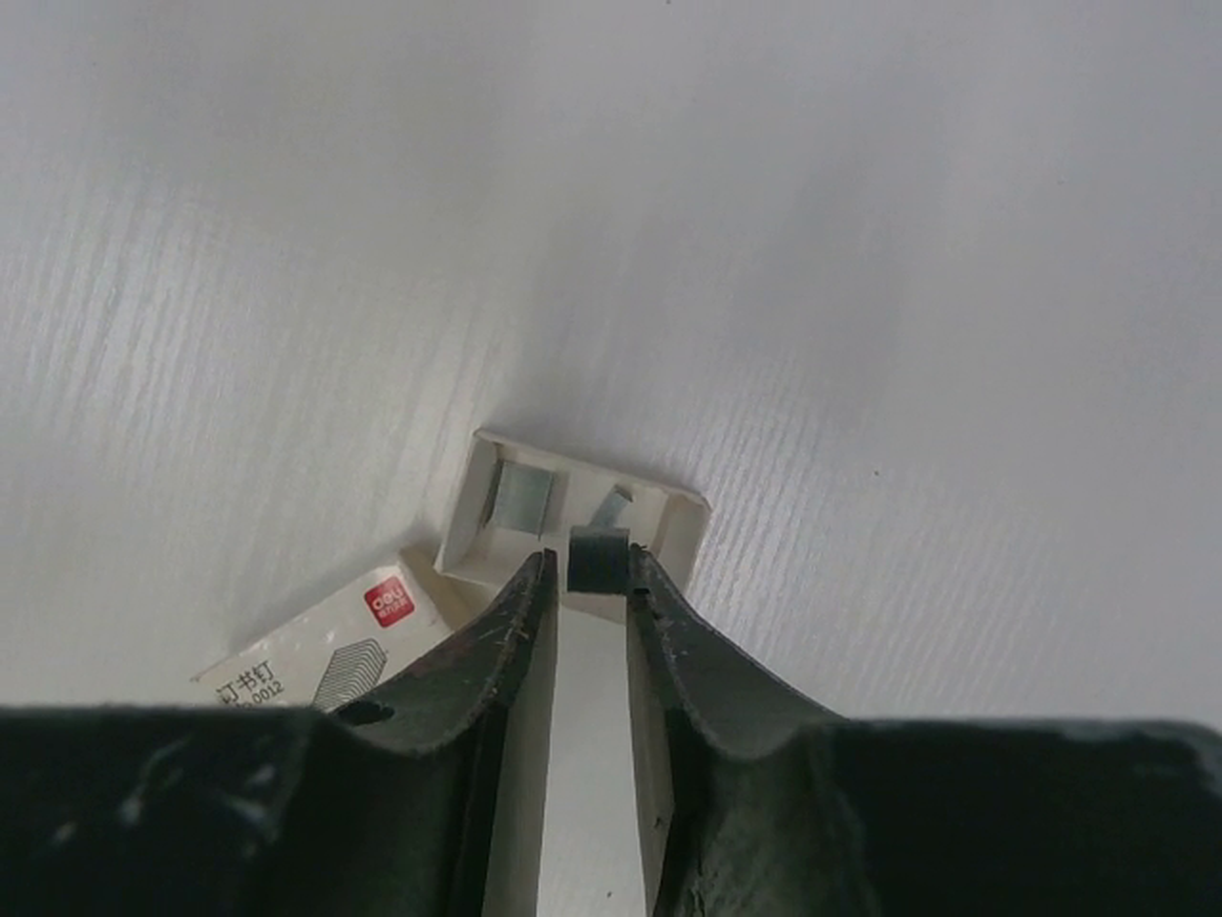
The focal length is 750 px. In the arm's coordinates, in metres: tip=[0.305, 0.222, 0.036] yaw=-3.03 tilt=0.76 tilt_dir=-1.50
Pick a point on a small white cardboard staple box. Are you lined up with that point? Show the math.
Small white cardboard staple box: pixel (482, 553)
Where the gripper would land if lowered straight down: (592, 566)
Offset right in the picture ~ -0.024 m
Offset up in the picture ~ -0.001 m
Picture right, in the arm's axes = (cos(yaw), sin(yaw)) = (cos(-3.03), sin(-3.03)) = (-0.994, -0.111)
Picture up, in the arm's axes = (-sin(yaw), cos(yaw)) = (0.111, -0.994)
Move = offset right * picture right + offset up * picture up = -0.024 * (-0.994, -0.111) + (-0.001) * (0.111, -0.994) = (0.024, 0.004) m
New position = tip + move = (0.305, 0.222) + (0.024, 0.004) = (0.329, 0.226) m
Distance to move = sqrt(0.024**2 + 0.004**2) = 0.024 m
Lined up (within 0.02 m)? 0.024 >= 0.02, so no
